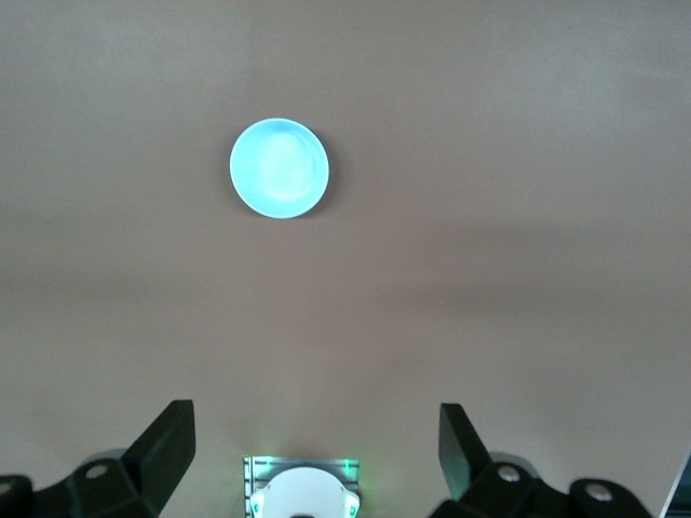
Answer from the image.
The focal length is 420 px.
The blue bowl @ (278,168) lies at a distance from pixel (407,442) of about 49 cm.
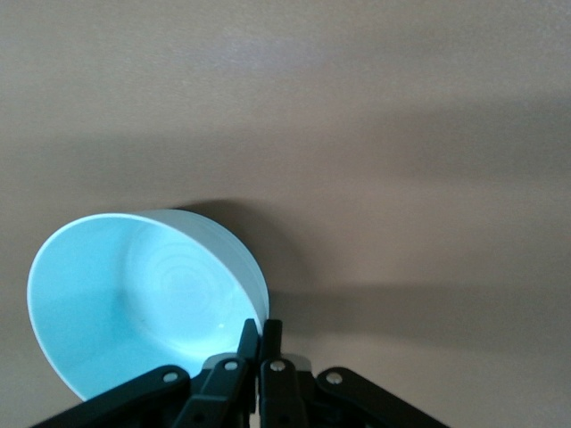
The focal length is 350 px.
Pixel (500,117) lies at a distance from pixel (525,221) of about 5 cm.
